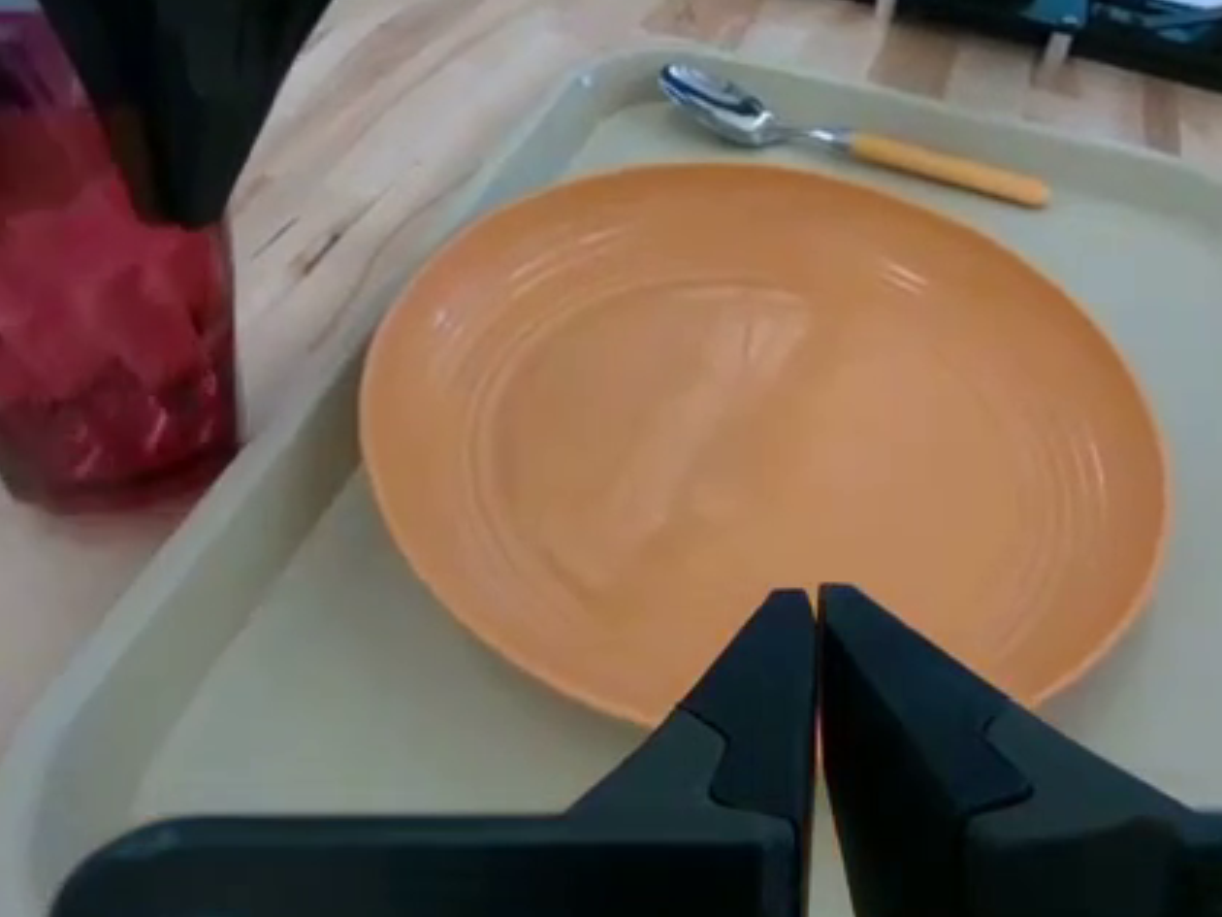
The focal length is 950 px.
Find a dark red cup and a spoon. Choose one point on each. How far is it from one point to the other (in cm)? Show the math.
Dark red cup: at (59, 298), depth ≈ 22.3 cm
Spoon: at (731, 114), depth ≈ 44.4 cm
Difference across the image ≈ 20.5 cm
Depth difference = 44.4 − 22.3 = 22.1 cm
Total distance = √(difference across the image² + depth difference²) = √(20.5² + 22.1²) = 30.1 cm
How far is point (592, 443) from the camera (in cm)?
30.3
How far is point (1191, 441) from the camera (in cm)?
35.1
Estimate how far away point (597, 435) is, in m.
0.306
